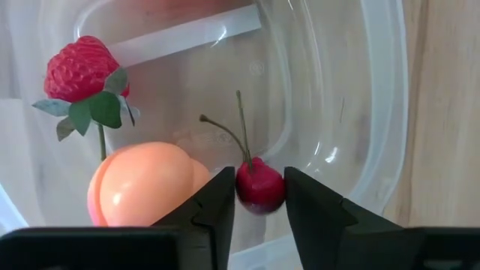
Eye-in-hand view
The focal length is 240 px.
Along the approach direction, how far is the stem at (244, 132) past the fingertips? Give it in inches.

1.2 inches

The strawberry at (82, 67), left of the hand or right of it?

left

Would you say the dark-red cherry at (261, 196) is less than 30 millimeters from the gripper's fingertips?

yes

